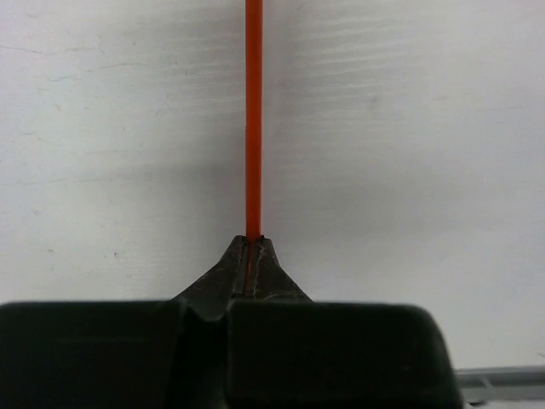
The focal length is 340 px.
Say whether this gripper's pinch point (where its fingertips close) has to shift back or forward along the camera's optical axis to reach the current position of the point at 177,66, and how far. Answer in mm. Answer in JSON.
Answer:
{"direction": "back", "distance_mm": 26}

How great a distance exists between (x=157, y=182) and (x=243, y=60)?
0.067 m

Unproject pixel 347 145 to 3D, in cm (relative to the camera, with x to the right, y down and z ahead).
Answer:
(3.5, -2.7, 14.3)

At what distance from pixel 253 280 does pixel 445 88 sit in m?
0.106

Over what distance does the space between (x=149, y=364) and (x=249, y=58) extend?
113 mm

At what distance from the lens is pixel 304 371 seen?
0.030 m

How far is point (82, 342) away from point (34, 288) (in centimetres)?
20.4

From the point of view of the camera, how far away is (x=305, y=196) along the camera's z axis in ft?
0.517

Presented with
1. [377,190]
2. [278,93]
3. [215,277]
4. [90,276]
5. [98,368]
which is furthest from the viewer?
[90,276]

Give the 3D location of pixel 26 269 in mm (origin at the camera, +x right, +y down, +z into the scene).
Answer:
(-134, 35, 185)

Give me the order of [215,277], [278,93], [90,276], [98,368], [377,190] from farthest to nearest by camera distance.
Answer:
1. [90,276]
2. [377,190]
3. [278,93]
4. [215,277]
5. [98,368]

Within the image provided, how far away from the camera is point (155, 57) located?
4.79 inches

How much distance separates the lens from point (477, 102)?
0.133 meters

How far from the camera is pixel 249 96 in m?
0.128

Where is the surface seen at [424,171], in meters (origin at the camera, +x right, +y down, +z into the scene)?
(0.072, -0.016, 0.150)

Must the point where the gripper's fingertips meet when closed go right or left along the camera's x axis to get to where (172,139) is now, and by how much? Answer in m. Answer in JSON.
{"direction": "left", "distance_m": 0.034}

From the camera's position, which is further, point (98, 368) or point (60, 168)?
point (60, 168)

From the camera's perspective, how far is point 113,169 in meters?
0.149

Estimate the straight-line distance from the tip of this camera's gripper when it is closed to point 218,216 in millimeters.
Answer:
26

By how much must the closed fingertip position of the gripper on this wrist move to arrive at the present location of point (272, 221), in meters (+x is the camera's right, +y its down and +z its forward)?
(0.009, -0.010, 0.017)

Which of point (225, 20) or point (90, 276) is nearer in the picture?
point (225, 20)

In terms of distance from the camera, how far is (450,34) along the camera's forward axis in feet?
0.388

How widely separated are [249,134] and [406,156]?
6.9 cm

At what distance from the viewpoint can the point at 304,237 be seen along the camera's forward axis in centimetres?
17.2

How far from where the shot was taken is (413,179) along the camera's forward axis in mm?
153

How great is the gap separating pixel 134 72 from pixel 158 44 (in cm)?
1.4
